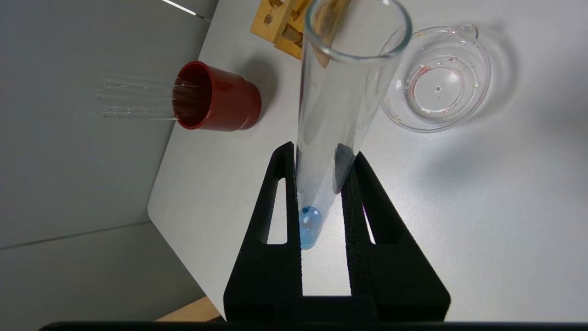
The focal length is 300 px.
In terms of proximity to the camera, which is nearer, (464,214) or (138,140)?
(464,214)

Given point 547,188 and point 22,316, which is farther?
point 22,316

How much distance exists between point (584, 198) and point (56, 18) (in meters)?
0.549

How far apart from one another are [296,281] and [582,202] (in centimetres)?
26.8

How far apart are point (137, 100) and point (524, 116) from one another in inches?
19.36

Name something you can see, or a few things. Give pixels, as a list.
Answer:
- blue tube [330,119]

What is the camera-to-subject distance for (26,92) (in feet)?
1.188

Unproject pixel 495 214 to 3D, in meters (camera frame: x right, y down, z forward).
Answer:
(0.179, 0.044, 0.257)

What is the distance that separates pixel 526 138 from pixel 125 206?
2.000 feet

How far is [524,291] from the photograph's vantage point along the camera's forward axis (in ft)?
0.803

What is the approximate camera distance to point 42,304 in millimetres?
551

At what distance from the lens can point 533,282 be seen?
9.51 inches

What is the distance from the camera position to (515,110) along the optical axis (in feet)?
0.814

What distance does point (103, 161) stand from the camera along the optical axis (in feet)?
1.573

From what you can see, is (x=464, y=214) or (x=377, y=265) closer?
(x=377, y=265)

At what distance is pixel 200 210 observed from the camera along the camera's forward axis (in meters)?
0.494

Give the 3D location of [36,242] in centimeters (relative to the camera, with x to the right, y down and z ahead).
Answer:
(-41.2, 12.7, 47.4)

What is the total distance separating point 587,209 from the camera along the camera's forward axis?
22.3 cm
